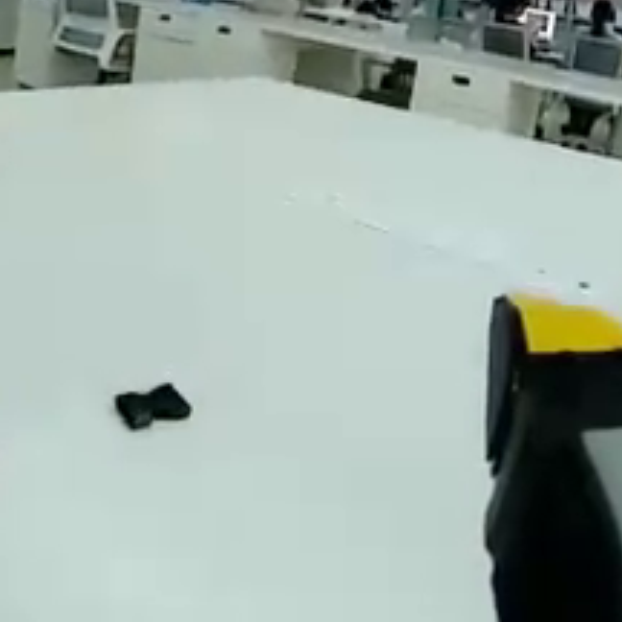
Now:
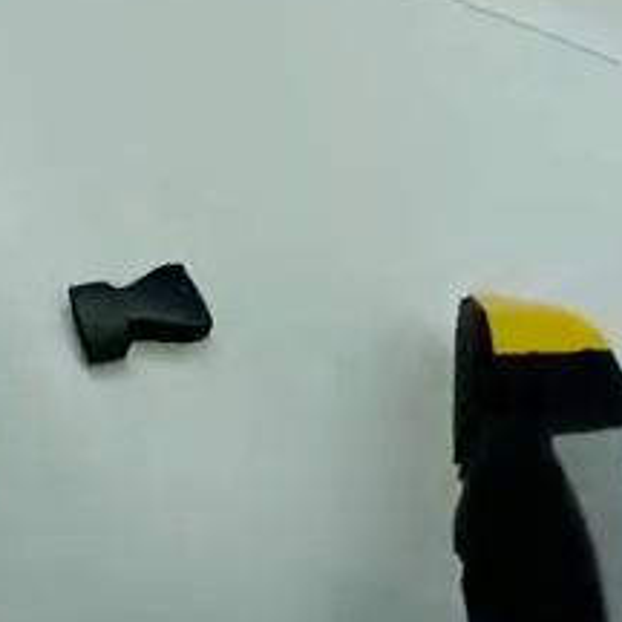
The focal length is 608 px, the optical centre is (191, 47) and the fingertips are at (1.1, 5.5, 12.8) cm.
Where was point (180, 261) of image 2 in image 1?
[170, 382]
